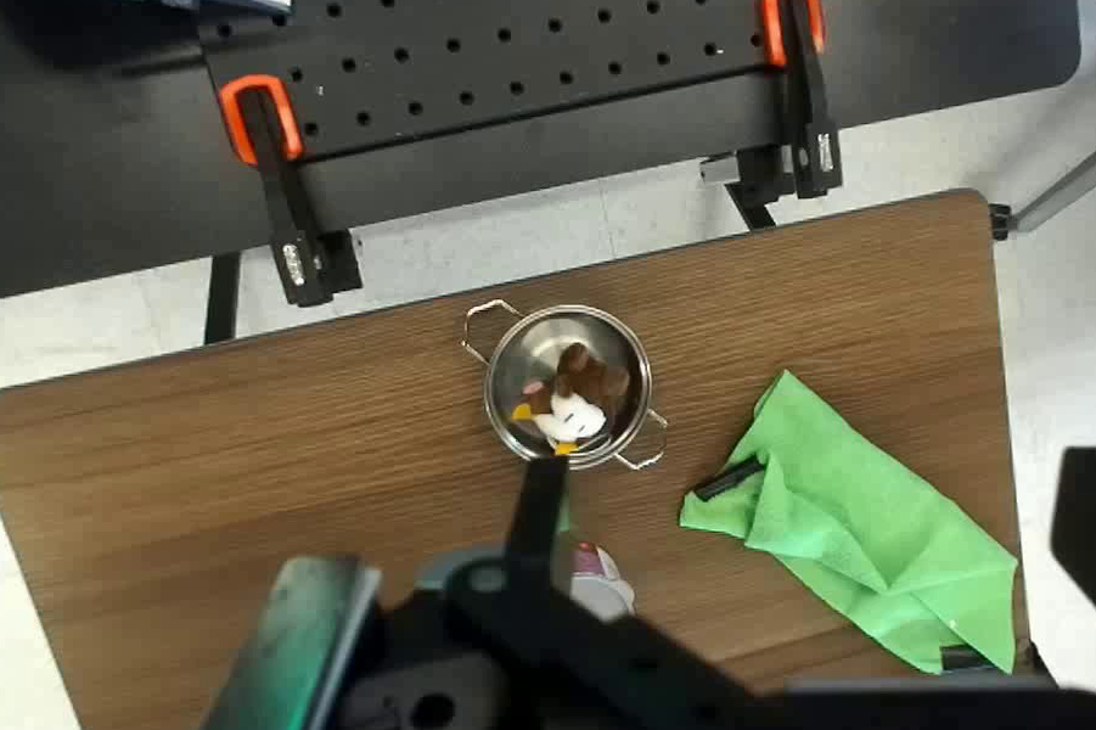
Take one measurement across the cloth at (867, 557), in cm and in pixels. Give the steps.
Actual size ≈ 10.9 cm
Edge pixels: (830, 606), (926, 480)
Size in pixels = √((926 - 830)² + (606 - 480)²) = 158 px
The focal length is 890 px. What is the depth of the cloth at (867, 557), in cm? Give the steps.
Distance from the camera = focal length × actual size / size in pixels = 890 × 10.9 / 158 = 61.4 cm
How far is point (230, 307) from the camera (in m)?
1.09
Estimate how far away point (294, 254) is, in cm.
44.4
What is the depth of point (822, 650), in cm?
64.4
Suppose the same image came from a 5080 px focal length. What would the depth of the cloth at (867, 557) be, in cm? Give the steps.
Distance from the camera = focal length × actual size / size in pixels = 5080 × 10.9 / 158 = 350.5 cm
